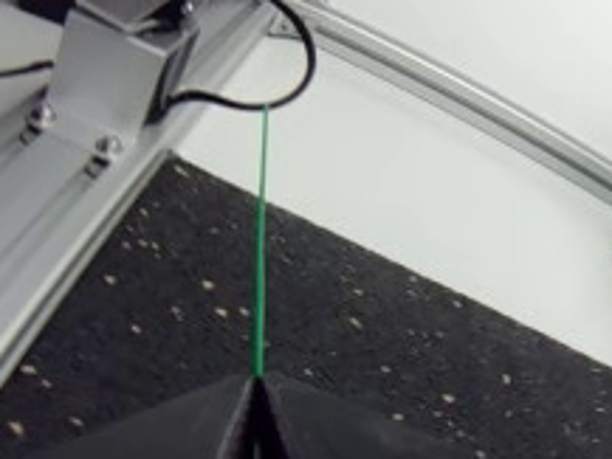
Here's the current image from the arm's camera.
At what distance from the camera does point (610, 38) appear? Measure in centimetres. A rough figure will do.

66

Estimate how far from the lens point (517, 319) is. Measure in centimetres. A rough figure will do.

43

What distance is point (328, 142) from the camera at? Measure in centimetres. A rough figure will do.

52

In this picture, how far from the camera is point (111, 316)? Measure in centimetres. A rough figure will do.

27

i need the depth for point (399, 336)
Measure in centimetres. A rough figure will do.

34

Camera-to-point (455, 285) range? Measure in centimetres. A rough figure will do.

43

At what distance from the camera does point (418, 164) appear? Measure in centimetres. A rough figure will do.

56

